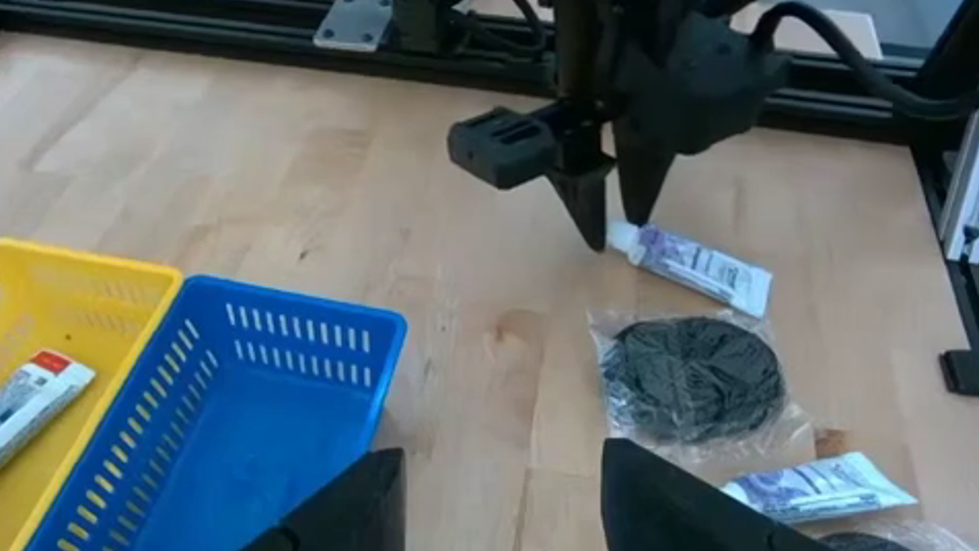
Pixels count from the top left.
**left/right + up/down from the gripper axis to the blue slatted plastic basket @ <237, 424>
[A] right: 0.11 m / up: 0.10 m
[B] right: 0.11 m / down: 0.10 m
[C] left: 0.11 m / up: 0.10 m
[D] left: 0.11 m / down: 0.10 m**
D

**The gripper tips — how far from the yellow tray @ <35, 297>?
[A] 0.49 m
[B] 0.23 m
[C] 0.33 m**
C

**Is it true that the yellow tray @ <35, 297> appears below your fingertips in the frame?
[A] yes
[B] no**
B

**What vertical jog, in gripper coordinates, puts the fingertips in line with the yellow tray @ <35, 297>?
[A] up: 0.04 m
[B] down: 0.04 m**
B

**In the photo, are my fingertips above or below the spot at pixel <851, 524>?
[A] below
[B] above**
B

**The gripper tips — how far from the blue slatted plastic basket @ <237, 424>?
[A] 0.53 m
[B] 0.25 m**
B

